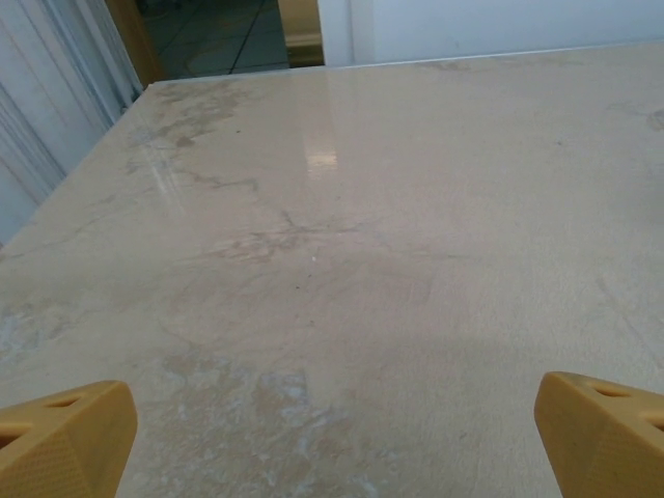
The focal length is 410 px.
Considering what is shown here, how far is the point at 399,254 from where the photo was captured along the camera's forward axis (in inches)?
8.88

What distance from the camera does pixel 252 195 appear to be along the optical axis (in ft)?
0.921

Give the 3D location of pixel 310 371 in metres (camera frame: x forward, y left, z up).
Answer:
(0.182, 0.008, -0.056)

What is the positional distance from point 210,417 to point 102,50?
1.426 ft

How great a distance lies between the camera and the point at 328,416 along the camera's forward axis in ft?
0.546

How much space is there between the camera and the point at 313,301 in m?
0.209

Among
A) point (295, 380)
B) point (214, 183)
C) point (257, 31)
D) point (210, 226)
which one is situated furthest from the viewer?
point (257, 31)

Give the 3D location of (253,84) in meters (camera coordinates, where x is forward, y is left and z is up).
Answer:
(0.418, 0.077, 0.168)

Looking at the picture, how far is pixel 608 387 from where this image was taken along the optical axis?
8.1 cm

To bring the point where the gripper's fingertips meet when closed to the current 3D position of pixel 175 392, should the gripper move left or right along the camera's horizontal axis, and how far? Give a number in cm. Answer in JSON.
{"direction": "left", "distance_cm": 7.0}

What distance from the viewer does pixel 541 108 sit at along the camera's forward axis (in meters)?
0.317

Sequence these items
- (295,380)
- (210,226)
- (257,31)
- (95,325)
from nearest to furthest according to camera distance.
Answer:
(295,380)
(95,325)
(210,226)
(257,31)

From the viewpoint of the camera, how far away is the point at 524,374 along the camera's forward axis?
0.555ft

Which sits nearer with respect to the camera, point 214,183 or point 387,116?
point 214,183

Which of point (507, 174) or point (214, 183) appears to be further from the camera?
point (214, 183)

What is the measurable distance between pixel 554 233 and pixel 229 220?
0.639 ft

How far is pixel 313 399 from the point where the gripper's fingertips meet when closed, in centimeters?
8.5

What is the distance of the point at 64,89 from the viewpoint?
0.405 meters

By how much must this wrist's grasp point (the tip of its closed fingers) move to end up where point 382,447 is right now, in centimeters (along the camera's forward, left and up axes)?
(6.2, -2.0, -4.4)

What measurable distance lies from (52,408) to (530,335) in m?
0.178

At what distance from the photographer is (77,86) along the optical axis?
0.418 m

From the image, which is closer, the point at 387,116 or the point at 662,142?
the point at 662,142

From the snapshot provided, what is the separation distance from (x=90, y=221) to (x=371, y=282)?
20.6 centimetres

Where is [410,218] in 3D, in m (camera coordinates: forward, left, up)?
(0.246, -0.050, 0.017)

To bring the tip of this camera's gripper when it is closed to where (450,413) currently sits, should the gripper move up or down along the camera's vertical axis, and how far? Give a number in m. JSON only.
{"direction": "down", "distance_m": 0.033}

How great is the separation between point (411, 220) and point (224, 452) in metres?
0.158

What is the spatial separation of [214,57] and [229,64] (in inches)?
8.00
